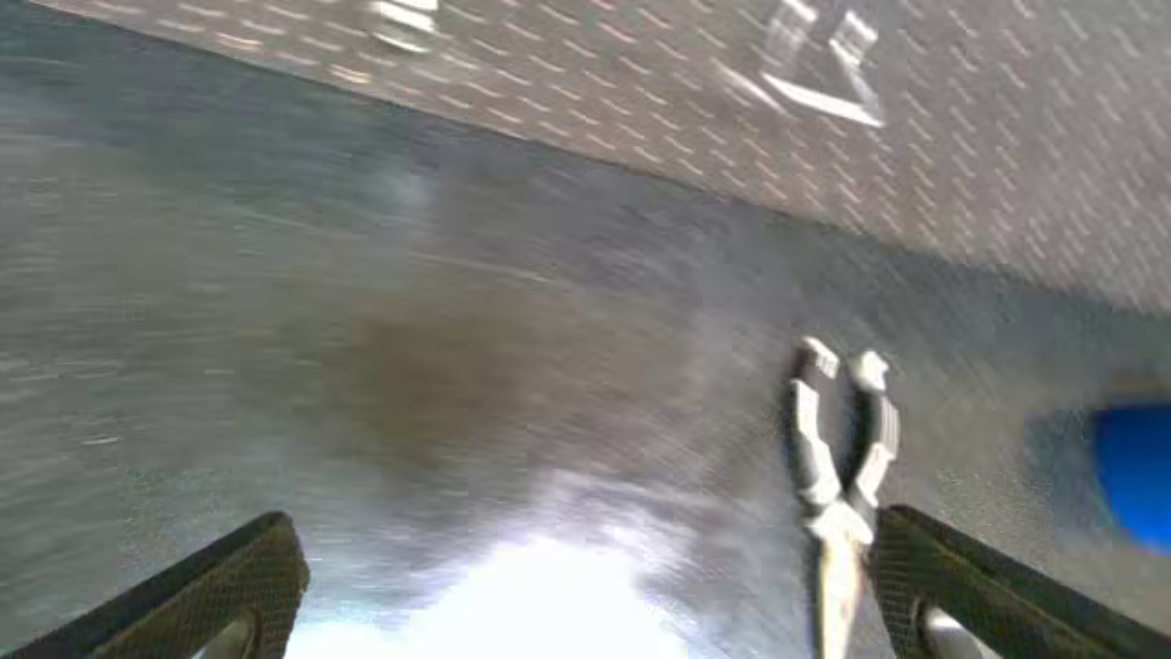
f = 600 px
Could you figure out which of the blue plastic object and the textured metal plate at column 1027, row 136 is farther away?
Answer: blue plastic object
